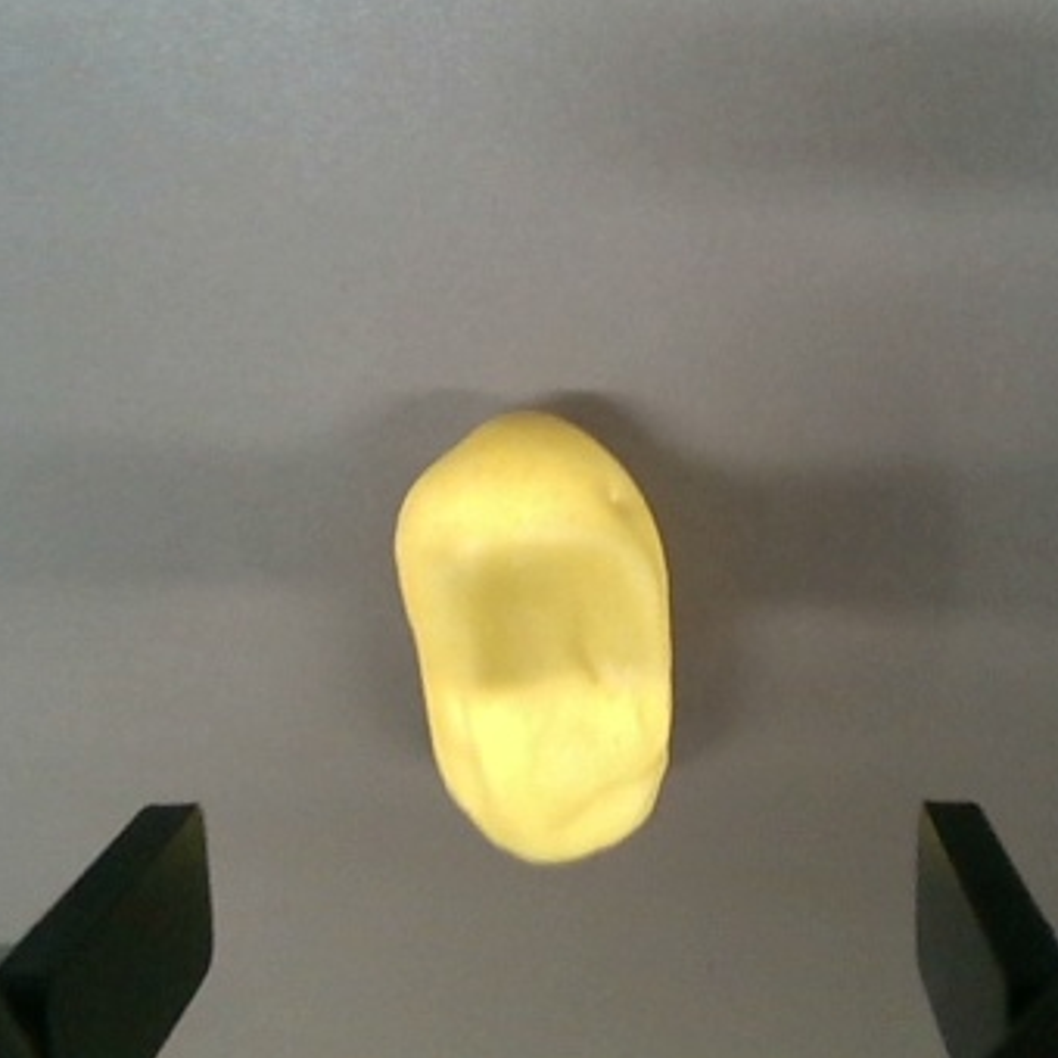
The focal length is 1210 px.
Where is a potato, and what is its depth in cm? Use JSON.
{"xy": [536, 636], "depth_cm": 22.4}
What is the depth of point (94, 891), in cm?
12.6
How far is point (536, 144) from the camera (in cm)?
24.3
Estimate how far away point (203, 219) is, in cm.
25.1
